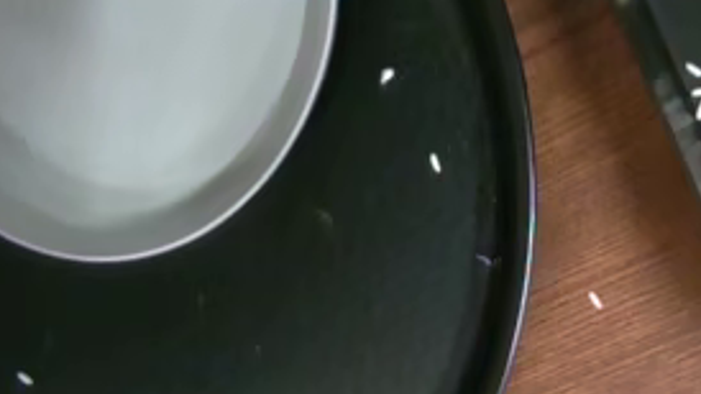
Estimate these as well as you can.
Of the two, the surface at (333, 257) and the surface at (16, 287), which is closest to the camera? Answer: The surface at (333, 257)
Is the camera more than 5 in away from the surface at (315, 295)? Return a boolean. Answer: True
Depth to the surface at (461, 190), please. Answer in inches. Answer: 10.6 in
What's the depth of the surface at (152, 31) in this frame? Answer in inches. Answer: 12.1 in
